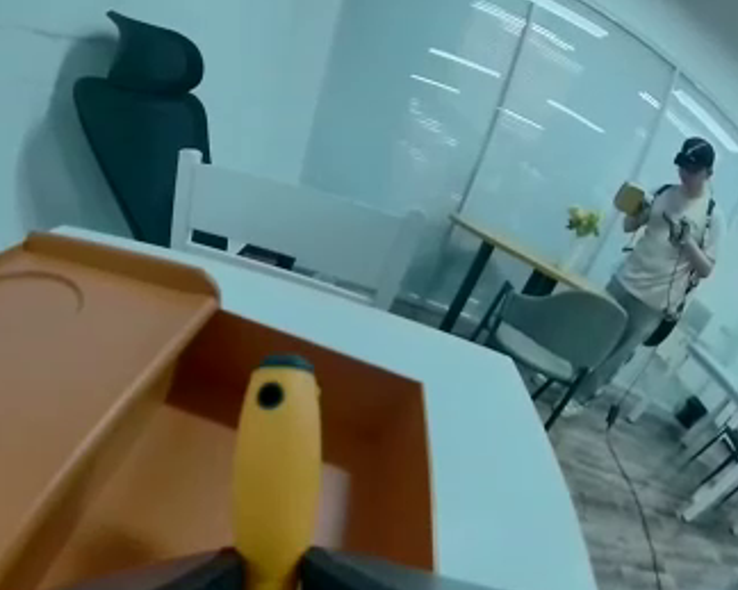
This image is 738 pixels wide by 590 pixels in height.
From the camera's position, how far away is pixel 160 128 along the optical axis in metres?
0.75

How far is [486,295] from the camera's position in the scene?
8.703ft

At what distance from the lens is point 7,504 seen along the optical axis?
1.88 inches

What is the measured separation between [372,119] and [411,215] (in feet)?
6.54

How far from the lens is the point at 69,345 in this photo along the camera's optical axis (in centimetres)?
10.7

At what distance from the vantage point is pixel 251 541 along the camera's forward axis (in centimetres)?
8.0

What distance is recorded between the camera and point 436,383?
0.31 meters

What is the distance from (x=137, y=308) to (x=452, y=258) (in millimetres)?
2567

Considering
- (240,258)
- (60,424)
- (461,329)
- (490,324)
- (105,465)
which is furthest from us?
(461,329)

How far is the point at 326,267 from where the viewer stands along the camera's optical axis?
51.6 centimetres

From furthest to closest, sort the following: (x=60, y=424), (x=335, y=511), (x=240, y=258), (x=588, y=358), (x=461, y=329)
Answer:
(x=461, y=329) → (x=588, y=358) → (x=240, y=258) → (x=335, y=511) → (x=60, y=424)

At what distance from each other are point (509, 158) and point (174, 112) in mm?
2107

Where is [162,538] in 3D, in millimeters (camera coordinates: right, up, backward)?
(-83, -101, -101)

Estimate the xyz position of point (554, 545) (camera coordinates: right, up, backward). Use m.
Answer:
(0.136, -0.155, -0.189)

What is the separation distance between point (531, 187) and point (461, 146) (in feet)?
1.81

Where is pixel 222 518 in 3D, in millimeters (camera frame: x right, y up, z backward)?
(-62, -100, -122)

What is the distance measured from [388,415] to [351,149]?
2.32 m

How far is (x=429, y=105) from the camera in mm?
2191

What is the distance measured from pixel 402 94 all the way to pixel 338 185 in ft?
2.30

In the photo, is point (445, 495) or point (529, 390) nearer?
point (445, 495)

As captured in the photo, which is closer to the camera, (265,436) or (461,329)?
(265,436)

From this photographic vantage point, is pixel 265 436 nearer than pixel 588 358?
Yes

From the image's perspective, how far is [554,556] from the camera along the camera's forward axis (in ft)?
0.59
